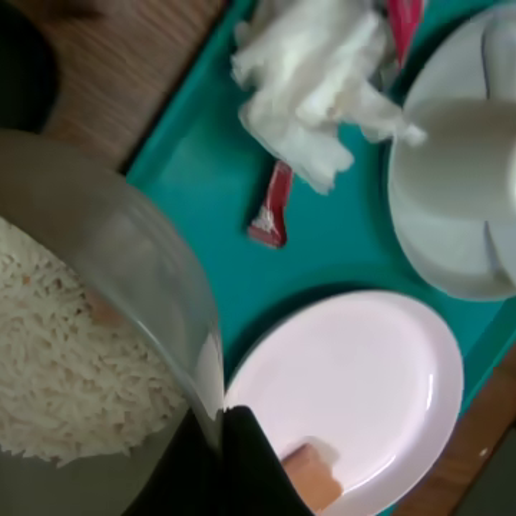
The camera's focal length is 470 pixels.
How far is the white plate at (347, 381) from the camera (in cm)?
33.1
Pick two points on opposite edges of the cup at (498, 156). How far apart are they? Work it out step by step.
Actual size ≈ 6.3 cm
Edge pixels: (494, 220), (502, 100)
Size in pixels = √((502 - 494)² + (220 - 100)²) = 120 px
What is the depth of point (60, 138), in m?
0.24
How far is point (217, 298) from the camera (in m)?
0.29
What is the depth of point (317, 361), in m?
0.32
